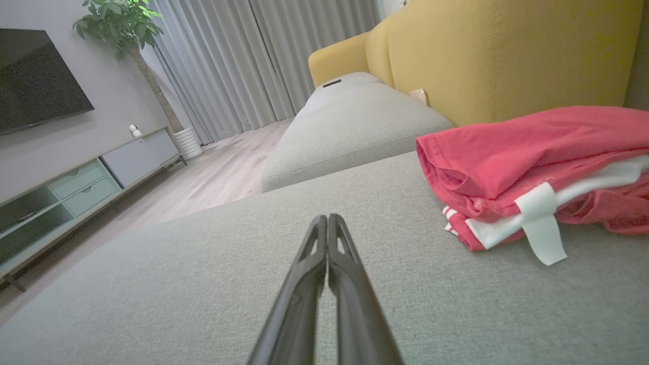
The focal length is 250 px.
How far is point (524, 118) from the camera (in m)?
0.242
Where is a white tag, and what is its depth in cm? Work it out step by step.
Position in the image: (537, 202)
Edges: (532, 189), (553, 263)
Apparent size = sqrt((553 - 532)^2 + (263 - 189)^2) = 77 px
Real size: about 5.5 cm
Distance from the camera = focal length * real size / apparent size = 250 * 5.5 / 77 = 17.9 cm
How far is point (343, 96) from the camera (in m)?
1.219
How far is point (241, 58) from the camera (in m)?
3.374
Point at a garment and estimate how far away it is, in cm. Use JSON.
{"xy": [488, 161], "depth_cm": 23.0}
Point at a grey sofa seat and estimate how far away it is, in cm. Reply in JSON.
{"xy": [163, 300], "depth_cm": 27.6}
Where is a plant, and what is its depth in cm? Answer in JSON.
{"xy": [118, 22], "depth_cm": 246.4}
